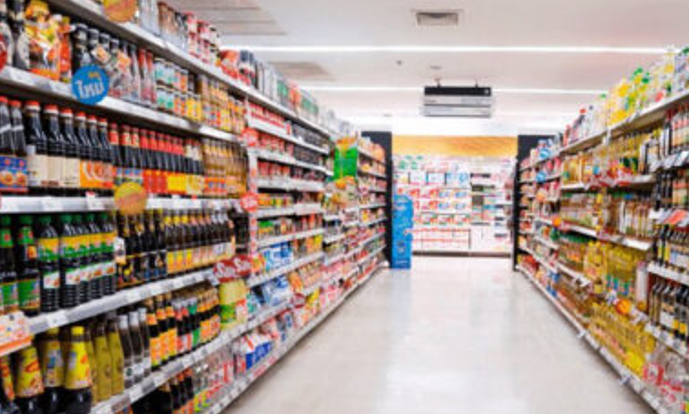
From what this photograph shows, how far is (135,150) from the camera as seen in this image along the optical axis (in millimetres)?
2963

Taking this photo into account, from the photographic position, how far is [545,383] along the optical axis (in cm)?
438

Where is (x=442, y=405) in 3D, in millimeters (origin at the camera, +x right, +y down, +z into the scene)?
(683, 1373, 3970)

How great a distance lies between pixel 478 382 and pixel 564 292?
298 centimetres

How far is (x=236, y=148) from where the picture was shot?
4.17 meters

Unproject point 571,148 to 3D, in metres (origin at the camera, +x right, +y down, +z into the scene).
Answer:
(2.94, -0.75, 7.23)

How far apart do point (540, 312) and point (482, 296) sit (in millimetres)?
1423

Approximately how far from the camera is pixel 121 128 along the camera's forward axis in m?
2.93

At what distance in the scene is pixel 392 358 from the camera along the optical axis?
5.19 metres

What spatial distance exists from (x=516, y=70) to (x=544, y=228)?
269cm

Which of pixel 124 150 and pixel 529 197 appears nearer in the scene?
pixel 124 150

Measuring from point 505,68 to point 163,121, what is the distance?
7480 millimetres

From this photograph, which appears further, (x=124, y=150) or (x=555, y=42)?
(x=555, y=42)

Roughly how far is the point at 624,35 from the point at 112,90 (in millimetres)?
6835

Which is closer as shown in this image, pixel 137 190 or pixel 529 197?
pixel 137 190

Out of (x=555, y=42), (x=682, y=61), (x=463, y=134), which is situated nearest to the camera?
(x=682, y=61)

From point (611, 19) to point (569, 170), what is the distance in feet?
6.19

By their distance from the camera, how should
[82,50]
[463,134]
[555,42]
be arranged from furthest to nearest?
[463,134]
[555,42]
[82,50]

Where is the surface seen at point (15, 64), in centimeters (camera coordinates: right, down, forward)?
(-112, -49, 218)

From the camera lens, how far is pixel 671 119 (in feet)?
11.8

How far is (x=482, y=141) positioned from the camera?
16159 millimetres

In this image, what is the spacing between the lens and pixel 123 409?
2728 mm

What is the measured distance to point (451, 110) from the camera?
33.5 ft
